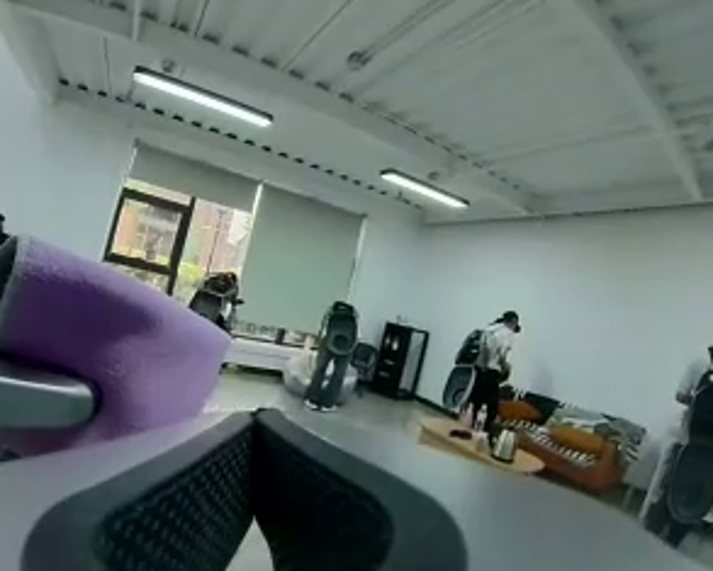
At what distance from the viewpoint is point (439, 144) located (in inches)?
139.70

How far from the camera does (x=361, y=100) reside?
9.654 feet

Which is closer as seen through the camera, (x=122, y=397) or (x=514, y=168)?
(x=122, y=397)

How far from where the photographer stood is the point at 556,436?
3401 mm

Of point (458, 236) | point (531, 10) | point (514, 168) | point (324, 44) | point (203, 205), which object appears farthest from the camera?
point (458, 236)

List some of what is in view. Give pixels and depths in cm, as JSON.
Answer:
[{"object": "cloth", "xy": [100, 343], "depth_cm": 13.9}]

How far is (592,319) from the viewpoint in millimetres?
3942

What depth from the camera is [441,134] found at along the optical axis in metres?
3.348

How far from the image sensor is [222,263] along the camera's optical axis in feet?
15.433

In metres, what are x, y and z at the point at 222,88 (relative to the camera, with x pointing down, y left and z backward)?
(-1.847, 1.191, -2.963)

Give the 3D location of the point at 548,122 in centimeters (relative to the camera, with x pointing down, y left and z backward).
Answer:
(-124.0, -160.3, -276.6)

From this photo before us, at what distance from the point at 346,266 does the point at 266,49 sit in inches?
142.57

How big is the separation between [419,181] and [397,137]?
2.041 feet

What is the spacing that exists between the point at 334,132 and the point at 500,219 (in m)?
2.634

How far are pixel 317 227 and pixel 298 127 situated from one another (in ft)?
5.946

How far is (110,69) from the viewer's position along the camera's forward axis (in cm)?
268.6

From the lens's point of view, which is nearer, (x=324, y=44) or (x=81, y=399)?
(x=81, y=399)

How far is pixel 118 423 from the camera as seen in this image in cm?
15.4
